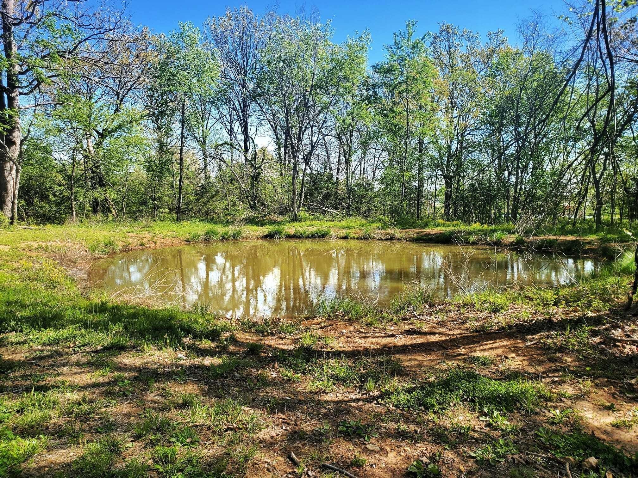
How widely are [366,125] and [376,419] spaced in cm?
2703

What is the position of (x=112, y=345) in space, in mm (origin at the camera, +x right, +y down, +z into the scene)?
(-2714, 1402, 4012)

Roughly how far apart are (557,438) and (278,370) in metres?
2.72

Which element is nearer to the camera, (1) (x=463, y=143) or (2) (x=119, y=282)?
(2) (x=119, y=282)

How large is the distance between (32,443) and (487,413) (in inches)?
141

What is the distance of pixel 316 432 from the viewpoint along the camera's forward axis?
258 centimetres

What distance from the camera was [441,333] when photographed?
16.1ft

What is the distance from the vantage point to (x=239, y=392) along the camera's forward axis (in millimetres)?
3152

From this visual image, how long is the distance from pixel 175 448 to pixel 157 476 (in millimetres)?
234

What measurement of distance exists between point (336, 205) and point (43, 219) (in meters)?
21.7

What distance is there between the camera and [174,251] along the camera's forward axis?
48.9 feet

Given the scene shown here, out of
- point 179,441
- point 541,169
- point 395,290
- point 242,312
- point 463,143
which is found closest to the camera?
point 179,441

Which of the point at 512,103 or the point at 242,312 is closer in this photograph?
the point at 242,312

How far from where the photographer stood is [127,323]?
475cm

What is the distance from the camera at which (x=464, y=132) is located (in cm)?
2103

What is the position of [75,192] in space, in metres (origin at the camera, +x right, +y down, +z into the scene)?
(-15.79, -3.02, 19.80)

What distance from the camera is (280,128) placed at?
2611 centimetres

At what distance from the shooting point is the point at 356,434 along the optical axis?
257 centimetres

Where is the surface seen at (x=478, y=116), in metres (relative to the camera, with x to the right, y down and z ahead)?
(10.73, -8.24, 20.50)

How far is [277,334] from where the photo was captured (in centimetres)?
521

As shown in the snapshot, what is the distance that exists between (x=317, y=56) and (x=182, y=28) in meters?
9.51

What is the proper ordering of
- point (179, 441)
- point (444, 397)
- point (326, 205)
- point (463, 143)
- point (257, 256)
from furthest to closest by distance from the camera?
1. point (326, 205)
2. point (463, 143)
3. point (257, 256)
4. point (444, 397)
5. point (179, 441)

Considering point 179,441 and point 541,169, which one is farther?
point 541,169
